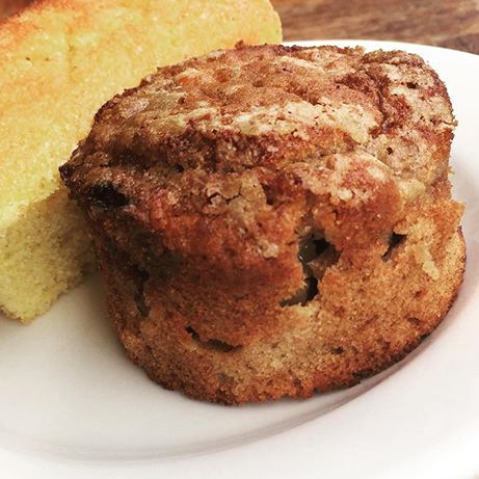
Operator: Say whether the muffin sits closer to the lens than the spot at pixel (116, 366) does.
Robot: Yes.
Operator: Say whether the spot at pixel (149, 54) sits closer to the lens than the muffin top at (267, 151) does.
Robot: No.
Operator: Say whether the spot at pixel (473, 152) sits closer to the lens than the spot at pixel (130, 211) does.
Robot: No.
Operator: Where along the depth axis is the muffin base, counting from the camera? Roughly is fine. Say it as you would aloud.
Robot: Nine inches.
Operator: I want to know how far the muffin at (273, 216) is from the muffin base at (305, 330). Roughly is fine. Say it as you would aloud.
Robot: One inch.
